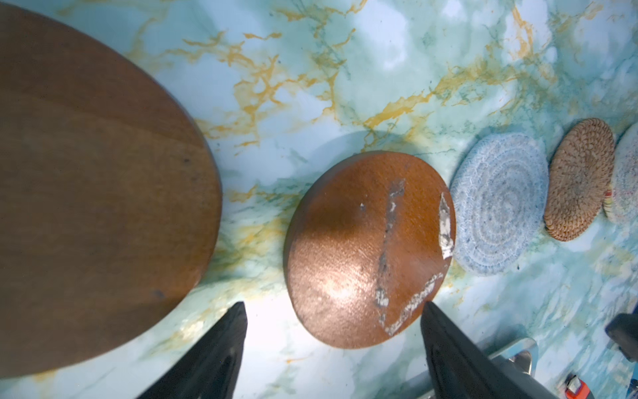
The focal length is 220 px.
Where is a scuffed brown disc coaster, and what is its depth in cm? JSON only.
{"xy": [373, 229], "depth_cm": 11.8}
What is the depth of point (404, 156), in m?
0.117
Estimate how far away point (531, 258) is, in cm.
20.9
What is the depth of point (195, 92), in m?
0.087
